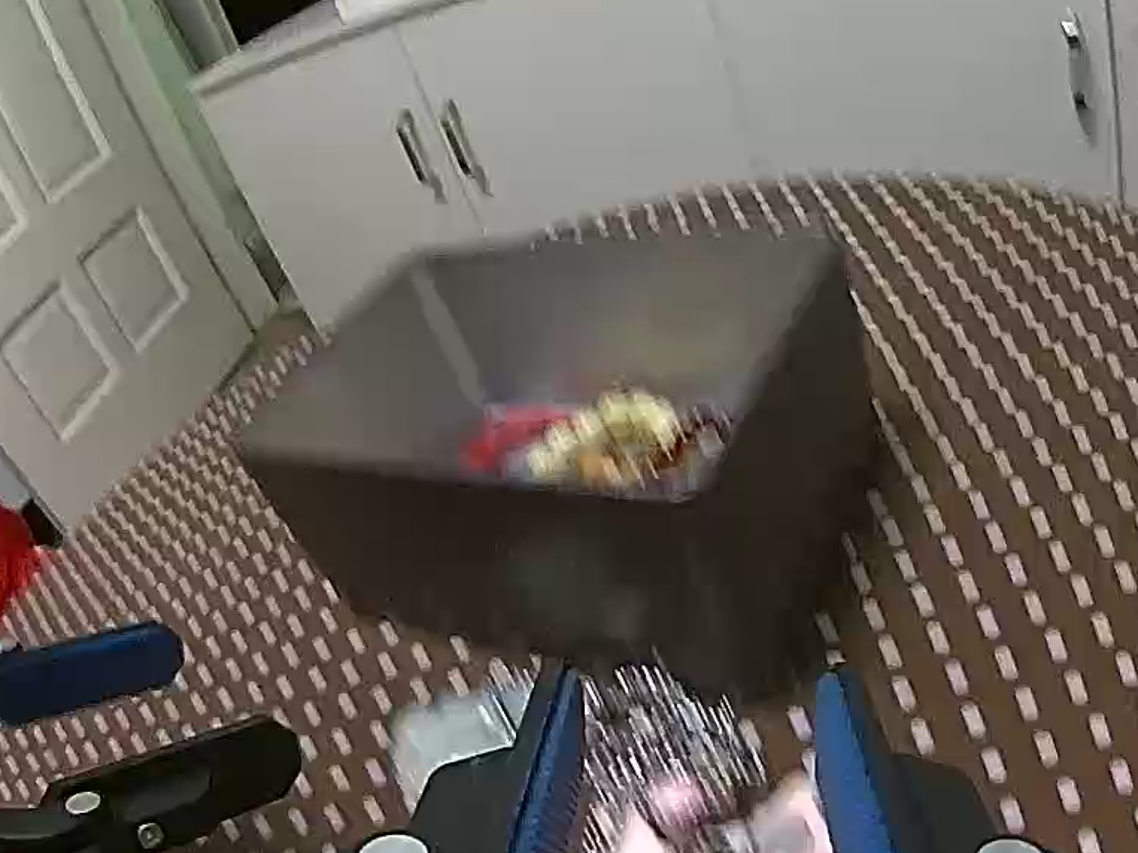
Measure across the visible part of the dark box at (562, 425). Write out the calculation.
Actual size ≈ 11.1 cm
Edge pixels: (520, 648), (599, 237)
Size in the image = √((599 - 520)² + (648 - 237)²) = 419 px
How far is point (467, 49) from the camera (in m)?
0.921
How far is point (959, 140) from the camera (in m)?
0.822
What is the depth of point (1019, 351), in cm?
26.4
